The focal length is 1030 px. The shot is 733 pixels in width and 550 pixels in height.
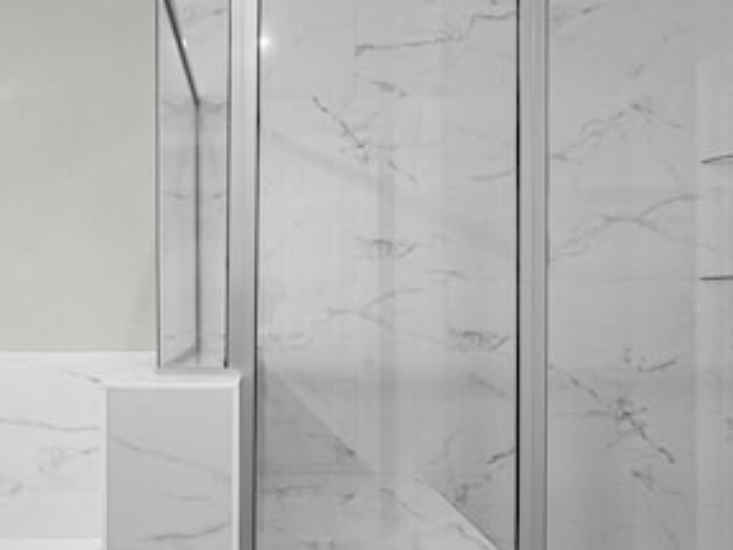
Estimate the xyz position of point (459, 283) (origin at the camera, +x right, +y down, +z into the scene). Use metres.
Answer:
(0.16, 0.02, 1.88)

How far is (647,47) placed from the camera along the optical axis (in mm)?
1901

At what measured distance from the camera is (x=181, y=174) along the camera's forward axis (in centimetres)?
211

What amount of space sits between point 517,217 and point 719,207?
0.36m

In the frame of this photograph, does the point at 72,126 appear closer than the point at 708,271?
No

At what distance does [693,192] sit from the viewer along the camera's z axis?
6.29 ft

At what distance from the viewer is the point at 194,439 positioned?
5.65 feet

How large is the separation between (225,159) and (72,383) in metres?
1.45

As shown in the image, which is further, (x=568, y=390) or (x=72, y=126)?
(x=72, y=126)

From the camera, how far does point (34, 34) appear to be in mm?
3106

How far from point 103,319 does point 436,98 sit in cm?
161

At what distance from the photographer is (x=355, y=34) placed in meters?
1.87

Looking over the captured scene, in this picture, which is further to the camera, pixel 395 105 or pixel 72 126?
pixel 72 126

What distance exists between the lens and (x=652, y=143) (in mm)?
1902

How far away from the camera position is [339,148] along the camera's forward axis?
6.10ft

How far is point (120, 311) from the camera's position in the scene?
10.2ft

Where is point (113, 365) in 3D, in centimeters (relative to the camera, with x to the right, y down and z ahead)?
(-78, 28, 309)

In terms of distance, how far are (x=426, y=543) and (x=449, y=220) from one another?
59cm

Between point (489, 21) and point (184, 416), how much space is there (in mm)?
890

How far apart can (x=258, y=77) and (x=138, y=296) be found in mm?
1422

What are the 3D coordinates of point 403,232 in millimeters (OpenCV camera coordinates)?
(63, -75, 1864)
